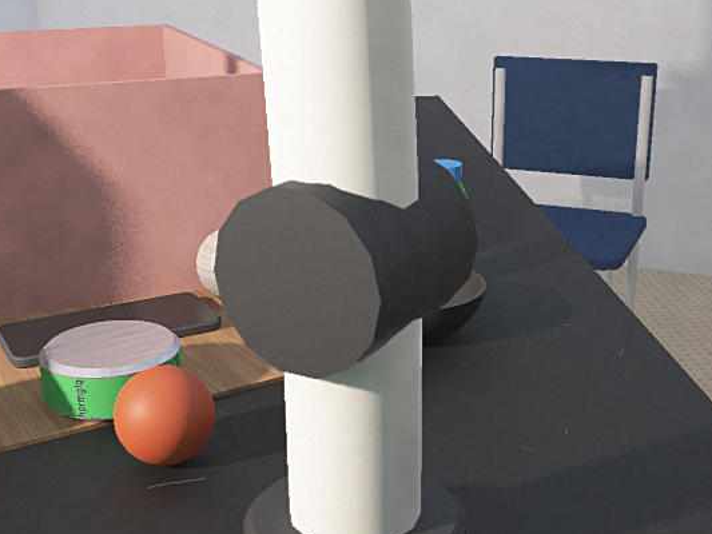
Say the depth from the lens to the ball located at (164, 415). It's 55.7 cm away.
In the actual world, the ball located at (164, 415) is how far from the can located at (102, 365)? roughly 8.5 cm
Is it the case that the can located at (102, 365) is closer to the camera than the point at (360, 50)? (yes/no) No
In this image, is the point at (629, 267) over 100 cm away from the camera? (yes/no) Yes
